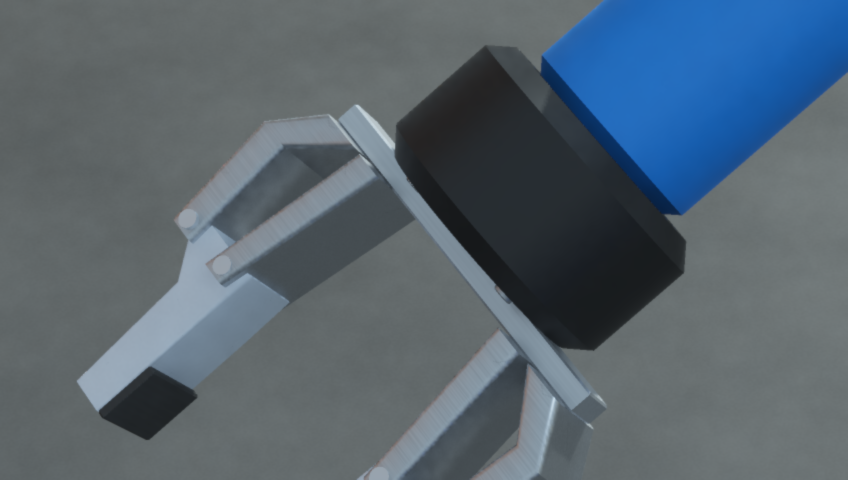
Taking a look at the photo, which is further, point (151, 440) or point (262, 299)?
point (151, 440)

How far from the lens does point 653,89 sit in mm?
535

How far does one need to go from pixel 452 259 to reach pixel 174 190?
0.980 ft

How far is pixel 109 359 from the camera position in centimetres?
57.6

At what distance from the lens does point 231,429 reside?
73.8cm

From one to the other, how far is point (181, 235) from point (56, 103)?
9.8 centimetres

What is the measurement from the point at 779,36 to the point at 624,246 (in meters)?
0.054

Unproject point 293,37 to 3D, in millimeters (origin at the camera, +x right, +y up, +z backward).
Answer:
(-47, 73, -923)

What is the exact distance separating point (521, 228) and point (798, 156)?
0.335m

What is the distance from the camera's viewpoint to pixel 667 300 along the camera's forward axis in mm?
782

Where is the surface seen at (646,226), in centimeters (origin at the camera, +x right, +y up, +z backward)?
(4.6, 0.3, -53.4)

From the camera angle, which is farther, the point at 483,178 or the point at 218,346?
the point at 218,346

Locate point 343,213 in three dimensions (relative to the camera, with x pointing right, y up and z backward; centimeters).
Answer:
(-1.8, 0.6, -56.8)

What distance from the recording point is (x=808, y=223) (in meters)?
0.814

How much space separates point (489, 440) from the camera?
1.821 feet

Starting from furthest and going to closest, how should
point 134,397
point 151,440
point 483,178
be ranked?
point 151,440, point 134,397, point 483,178

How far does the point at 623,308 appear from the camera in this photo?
0.546m

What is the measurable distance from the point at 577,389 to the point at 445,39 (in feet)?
1.295

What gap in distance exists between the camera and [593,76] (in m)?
0.539

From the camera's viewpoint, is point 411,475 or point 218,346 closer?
point 411,475

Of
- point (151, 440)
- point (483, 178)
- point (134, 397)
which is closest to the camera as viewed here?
point (483, 178)

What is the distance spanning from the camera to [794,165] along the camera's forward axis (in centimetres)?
84.2

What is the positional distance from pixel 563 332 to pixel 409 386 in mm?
213
